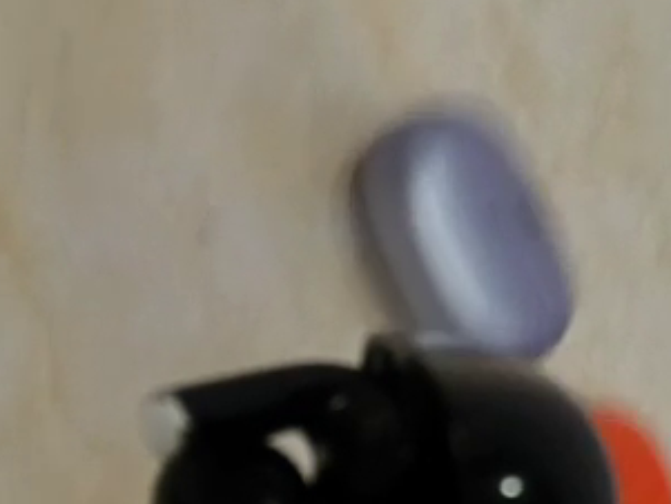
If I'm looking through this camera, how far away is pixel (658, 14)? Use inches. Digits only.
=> 15.7
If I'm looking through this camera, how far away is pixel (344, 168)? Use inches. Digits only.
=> 10.4
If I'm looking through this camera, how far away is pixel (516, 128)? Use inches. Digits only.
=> 12.4
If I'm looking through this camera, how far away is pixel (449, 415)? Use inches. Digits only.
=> 3.3
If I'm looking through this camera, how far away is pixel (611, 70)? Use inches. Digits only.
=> 14.2
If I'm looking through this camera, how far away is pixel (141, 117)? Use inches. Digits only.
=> 9.0
